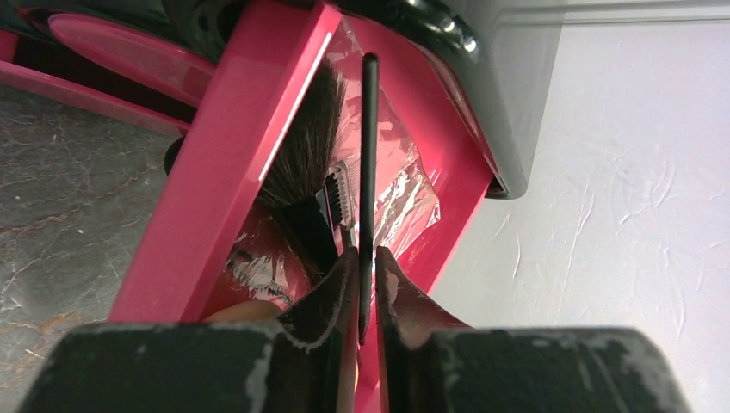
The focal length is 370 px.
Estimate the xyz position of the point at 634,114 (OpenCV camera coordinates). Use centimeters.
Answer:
(35.0, -12.3, 48.8)

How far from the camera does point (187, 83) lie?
0.104m

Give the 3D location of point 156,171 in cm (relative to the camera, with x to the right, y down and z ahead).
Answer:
(-12.0, -2.0, 20.7)

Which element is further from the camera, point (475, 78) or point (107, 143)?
point (107, 143)

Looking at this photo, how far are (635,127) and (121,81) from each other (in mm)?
572

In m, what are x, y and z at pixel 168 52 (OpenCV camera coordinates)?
(-0.047, -0.036, 0.086)

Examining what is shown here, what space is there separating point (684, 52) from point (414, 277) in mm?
498

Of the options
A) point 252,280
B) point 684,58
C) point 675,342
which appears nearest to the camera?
point 252,280

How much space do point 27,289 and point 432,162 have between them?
0.196 metres

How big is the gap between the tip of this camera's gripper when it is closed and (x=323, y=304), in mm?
63

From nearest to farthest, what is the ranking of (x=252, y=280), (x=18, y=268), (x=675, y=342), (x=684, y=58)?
(x=252, y=280) < (x=18, y=268) < (x=684, y=58) < (x=675, y=342)

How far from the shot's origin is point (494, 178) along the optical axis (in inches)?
8.19

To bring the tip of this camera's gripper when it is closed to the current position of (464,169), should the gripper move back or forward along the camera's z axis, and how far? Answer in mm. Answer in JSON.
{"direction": "forward", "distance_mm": 58}

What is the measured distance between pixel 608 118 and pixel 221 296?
0.559m

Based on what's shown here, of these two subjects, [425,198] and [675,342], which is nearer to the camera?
[425,198]

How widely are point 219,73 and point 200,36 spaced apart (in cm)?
1.1

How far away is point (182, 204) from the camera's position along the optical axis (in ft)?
0.237

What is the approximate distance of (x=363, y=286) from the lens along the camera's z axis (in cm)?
12.7

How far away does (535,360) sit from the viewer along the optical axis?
3.2 cm

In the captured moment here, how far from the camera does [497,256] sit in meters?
0.583

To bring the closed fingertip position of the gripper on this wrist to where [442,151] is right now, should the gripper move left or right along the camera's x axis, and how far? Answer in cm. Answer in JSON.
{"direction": "right", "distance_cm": 3.8}

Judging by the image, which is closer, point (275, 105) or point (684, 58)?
point (275, 105)

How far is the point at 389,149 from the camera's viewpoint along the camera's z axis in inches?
6.01

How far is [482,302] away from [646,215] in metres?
0.259

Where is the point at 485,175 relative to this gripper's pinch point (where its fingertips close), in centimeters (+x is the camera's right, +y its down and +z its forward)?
(6.5, -3.6, 5.5)

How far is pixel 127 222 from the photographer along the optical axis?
0.198 metres

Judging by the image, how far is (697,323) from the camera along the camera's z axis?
47.8 cm
